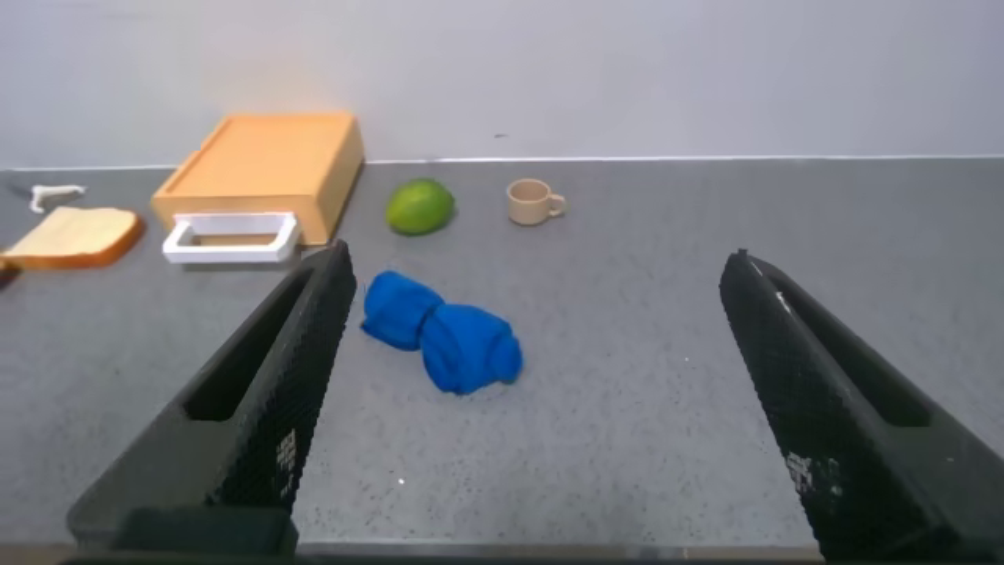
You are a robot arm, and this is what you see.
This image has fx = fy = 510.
The estimated depth of the white handle at x=270, y=222 from the camera is 60.5 centimeters.
From one end to the other, the white handle at x=270, y=222 is roughly 15.4 centimeters.
